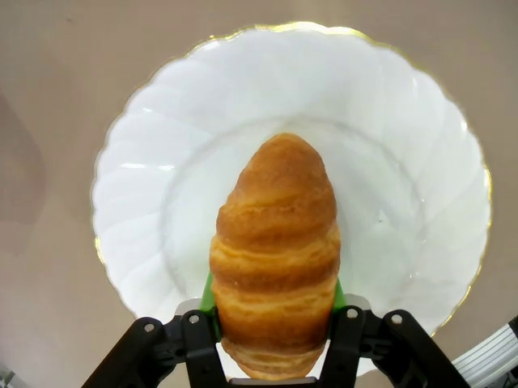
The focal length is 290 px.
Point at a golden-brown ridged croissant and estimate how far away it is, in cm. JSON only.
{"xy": [276, 242], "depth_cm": 10.3}
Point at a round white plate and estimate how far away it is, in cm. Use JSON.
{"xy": [154, 186], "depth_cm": 13.5}
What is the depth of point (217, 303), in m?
0.112
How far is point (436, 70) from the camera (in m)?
0.108
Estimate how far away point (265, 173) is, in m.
0.104
